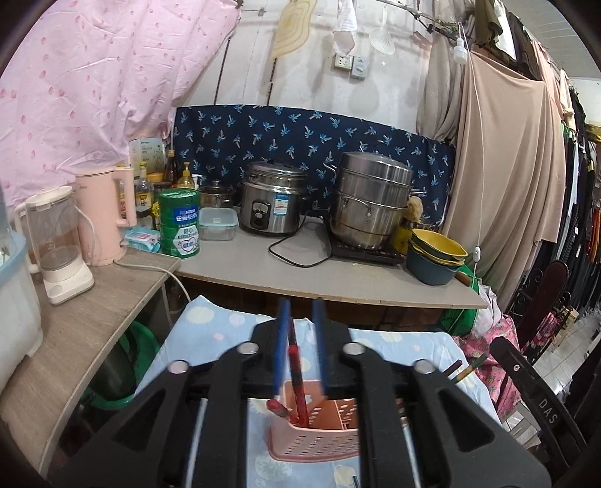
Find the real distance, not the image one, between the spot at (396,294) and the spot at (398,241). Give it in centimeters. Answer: About 35.3 centimeters.
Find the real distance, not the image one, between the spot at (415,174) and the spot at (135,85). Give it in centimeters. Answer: About 131.3 centimeters.
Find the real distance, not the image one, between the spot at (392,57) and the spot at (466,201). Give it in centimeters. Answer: About 87.0 centimeters.
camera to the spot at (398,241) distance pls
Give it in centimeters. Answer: Maybe 92.7 centimeters.
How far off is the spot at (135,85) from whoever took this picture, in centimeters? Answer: 55.8 centimeters, roughly.
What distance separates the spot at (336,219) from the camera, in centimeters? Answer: Looks like 81.9 centimeters.
